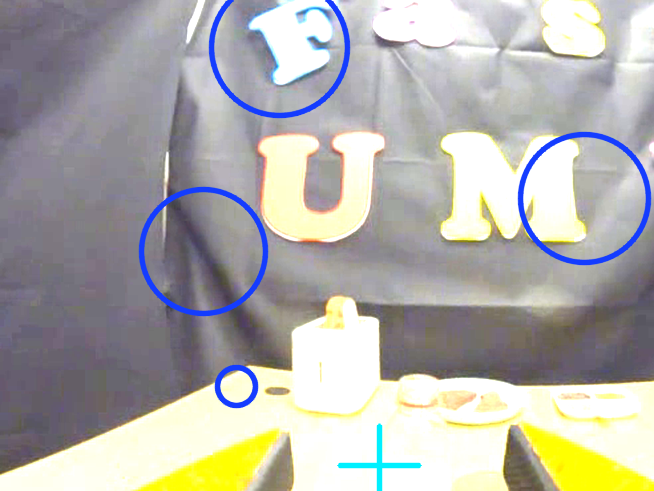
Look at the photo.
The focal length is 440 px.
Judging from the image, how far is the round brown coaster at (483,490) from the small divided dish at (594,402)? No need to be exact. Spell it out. thirty-nine centimetres
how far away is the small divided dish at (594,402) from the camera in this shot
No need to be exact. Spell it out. sixty-three centimetres
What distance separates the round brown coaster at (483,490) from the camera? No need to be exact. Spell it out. forty centimetres
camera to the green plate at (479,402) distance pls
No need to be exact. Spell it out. sixty-nine centimetres
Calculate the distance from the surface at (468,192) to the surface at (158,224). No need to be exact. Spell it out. seventy-nine centimetres
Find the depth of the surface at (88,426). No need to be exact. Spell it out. eighty-four centimetres
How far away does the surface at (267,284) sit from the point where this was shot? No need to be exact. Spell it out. one hundred six centimetres
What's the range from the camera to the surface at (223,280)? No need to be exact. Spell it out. one hundred ten centimetres
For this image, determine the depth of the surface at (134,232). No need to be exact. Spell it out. one hundred four centimetres
